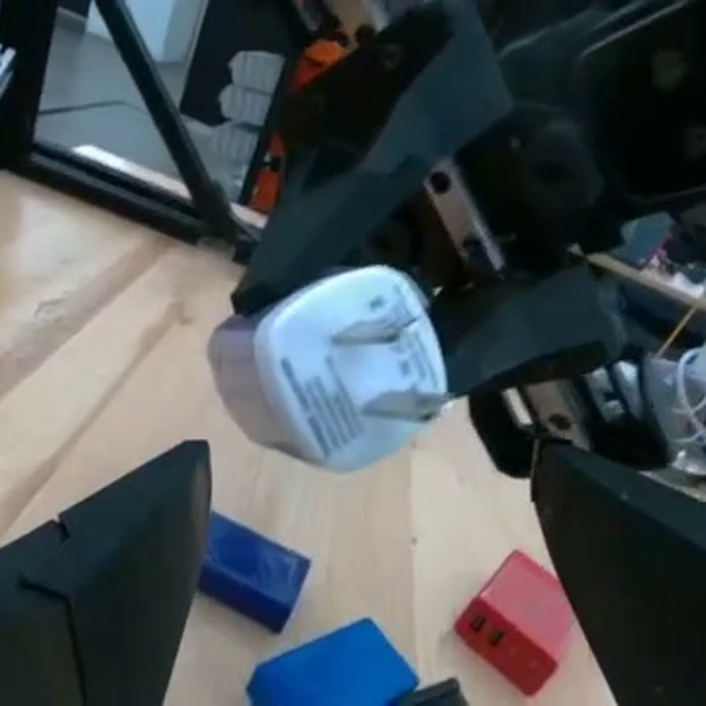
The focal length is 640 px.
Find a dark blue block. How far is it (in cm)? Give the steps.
Position in the image: (255, 569)
Endpoints: (231, 604), (264, 538)
Span in pixels = sqrt((264 - 231)^2 + (604 - 538)^2) = 74 px
Physical span: about 3.2 cm
Depth = focal length * physical span / span in pixels = 640 * 3.2 / 74 = 27.7 cm
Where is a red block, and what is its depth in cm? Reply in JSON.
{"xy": [512, 626], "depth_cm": 28.2}
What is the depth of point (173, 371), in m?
0.410
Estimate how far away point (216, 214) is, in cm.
60.2
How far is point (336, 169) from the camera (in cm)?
12.8
